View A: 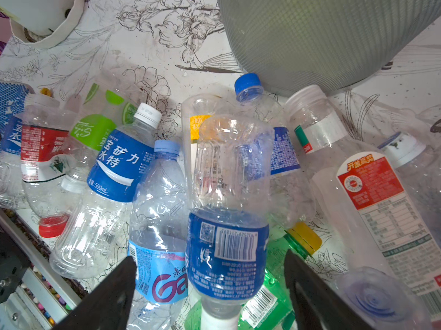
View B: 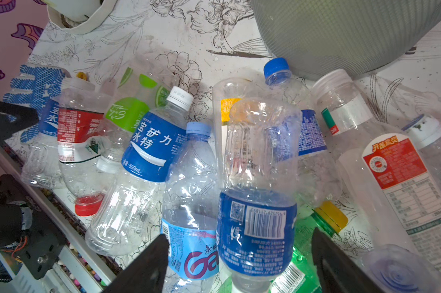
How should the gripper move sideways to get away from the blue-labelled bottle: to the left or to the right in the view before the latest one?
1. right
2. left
1. right
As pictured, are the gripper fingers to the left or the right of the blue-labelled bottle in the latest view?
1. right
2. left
1. right
